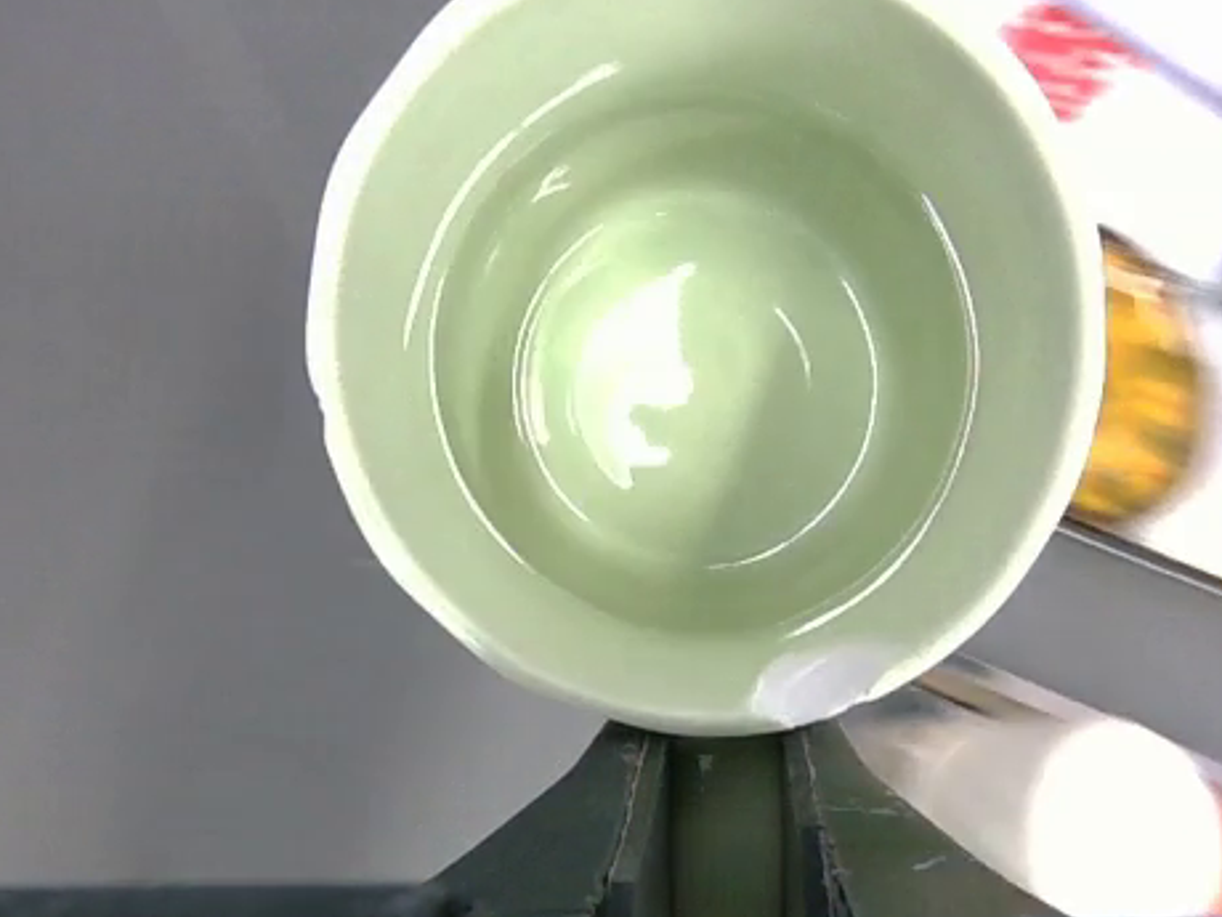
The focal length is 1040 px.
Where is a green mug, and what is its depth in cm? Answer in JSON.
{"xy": [705, 293], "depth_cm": 15.0}
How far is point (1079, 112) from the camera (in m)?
0.541
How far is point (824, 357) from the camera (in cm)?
15.1
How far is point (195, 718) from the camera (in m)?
0.331
